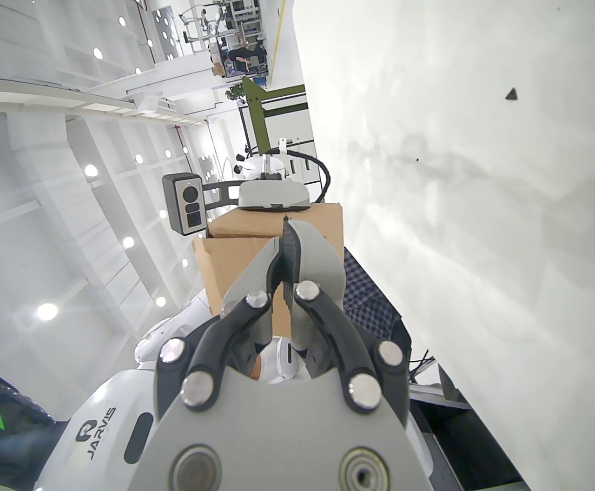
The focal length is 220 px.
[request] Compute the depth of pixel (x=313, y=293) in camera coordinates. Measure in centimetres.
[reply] ~8.0 centimetres
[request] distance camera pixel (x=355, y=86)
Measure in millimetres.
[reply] ~317 millimetres
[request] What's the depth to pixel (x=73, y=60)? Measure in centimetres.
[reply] ~345.0 centimetres
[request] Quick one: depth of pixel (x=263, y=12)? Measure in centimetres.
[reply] ~363.2 centimetres
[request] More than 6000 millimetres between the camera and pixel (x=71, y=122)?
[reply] no
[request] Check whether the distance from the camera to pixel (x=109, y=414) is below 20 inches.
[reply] yes
